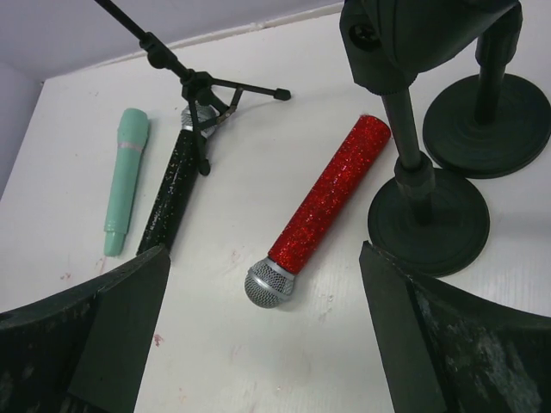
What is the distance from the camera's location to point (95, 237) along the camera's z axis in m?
0.549

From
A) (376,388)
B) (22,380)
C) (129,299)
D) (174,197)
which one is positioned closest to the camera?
(22,380)

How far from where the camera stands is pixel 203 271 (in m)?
0.436

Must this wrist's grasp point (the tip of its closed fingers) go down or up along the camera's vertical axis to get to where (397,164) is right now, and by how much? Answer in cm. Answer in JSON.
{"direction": "up", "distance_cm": 4.7}

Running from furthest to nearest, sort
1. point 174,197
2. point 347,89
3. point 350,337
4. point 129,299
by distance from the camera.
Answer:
point 174,197
point 347,89
point 350,337
point 129,299

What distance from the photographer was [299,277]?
377mm

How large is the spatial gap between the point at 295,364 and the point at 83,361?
304mm

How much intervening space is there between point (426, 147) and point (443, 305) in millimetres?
309

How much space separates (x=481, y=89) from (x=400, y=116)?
0.175m

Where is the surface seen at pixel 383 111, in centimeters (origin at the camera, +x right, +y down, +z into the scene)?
(12.2, -11.2, 38.9)

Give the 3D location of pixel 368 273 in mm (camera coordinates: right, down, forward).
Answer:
(37, 26, 136)

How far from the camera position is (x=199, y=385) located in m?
0.393

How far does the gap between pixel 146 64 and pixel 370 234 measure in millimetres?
527

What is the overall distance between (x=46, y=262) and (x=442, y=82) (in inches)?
26.41

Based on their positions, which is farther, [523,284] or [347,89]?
[347,89]

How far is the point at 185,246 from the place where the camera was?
18.13 inches

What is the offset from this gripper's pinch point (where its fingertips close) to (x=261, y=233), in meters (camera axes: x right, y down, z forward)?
(-0.014, 0.011, 0.265)

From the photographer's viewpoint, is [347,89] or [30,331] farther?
[347,89]

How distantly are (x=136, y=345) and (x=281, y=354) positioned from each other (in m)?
0.276

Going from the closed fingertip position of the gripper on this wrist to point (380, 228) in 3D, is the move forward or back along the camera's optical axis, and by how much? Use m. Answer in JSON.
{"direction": "forward", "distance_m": 0.191}

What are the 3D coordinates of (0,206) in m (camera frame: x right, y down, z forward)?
(-0.594, -0.005, 0.714)

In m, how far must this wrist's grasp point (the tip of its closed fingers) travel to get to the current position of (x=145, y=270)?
0.050

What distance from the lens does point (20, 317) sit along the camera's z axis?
74mm

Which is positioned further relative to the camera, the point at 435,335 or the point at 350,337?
the point at 350,337

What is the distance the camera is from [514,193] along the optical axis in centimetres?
30.8

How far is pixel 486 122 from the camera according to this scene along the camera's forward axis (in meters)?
0.317

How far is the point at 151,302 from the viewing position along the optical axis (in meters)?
0.127
